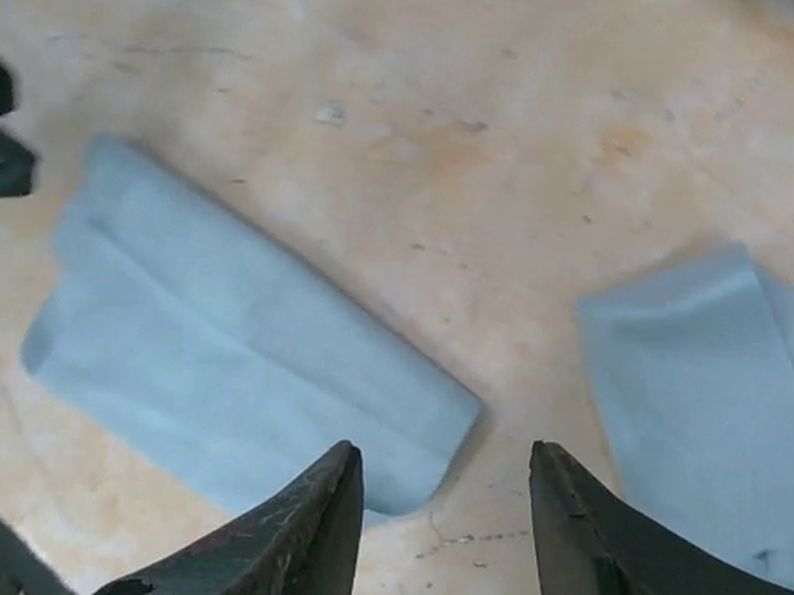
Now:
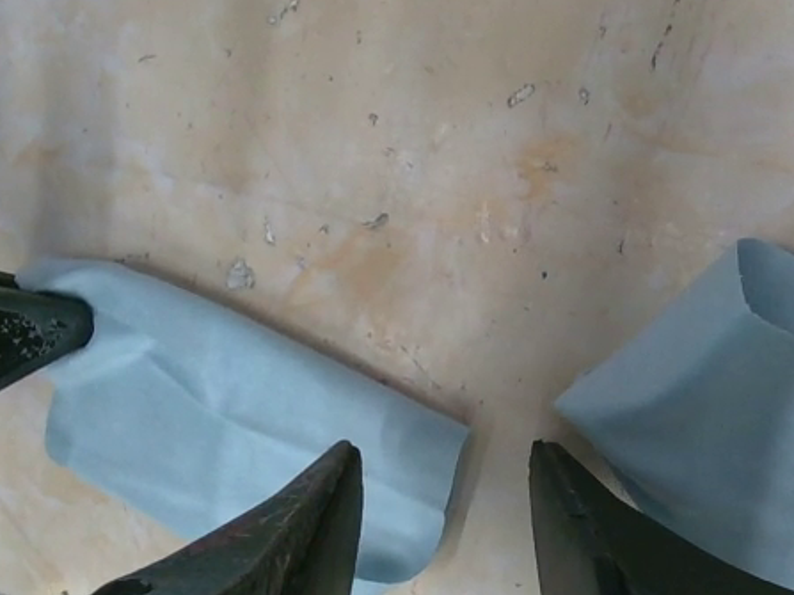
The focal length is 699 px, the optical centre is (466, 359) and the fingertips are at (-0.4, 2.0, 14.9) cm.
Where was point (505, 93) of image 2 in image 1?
[614, 87]
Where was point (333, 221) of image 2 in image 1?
[438, 109]
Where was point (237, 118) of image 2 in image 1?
out of view
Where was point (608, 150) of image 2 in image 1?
[668, 157]
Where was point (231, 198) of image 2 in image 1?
[356, 51]
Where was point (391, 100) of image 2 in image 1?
[528, 48]
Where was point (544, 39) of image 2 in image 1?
[657, 67]
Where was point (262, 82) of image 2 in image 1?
out of view
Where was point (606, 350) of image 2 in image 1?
[607, 288]
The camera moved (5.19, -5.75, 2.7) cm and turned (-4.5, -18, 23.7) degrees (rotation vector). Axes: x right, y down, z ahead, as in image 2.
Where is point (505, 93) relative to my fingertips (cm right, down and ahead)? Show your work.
Same point in image 1: (614, 87)
Lens distortion: small
Corrected for the turn = (614, 87) rotated by (4.5, 18, -23.7) degrees = (713, -99)
Disparity in x = 713 - 505 = 208 px
Pixels from centre = 713 - 466 = 247 px
Depth = (focal length × move right - pixels from centre × move ahead) / disparity = (699 × 5.19 - 247 × 2.7) / 208 = (3627.81 - 666.9) / 208 = 2960.91 / 208 = 14.2 cm
Right of the camera = (x - centre x) × depth / focal length = (505 - 466) × 14.2 / 699 = 0.8 cm
Down from the camera = (y - centre y) × depth / focal length = (93 - 359) × 14.2 / 699 = -5.4 cm
Offset = (right, down, depth) - fingertips = (0.8, -5.4, 14.2) - (-0.4, 2.0, 14.9) = (1.2, -7.4, -0.7) cm
Between the fingers? no
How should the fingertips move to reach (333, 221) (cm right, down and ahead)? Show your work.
Same point in image 1: (438, 109)
Lens distortion: small
Corrected for the turn = (438, 109) rotated by (4.5, 18, -23.7) degrees = (542, 31)
Disparity in x = 542 - 333 = 209 px
Pixels from centre = 542 - 466 = 76 px
Depth = (focal length × move right - pixels from centre × move ahead) / disparity = (699 × 5.19 - 76 × 2.7) / 209 = (3627.81 - 205.2) / 209 = 3422.61 / 209 = 16.4 cm
Right of the camera = (x - centre x) × depth / focal length = (333 - 466) × 16.4 / 699 = -3.1 cm
Down from the camera = (y - centre y) × depth / focal length = (221 - 359) × 16.4 / 699 = -3.2 cm
Offset = (right, down, depth) - fingertips = (-3.1, -3.2, 16.4) - (-0.4, 2.0, 14.9) = (-2.7, -5.2, 1.5) cm
Between the fingers? no
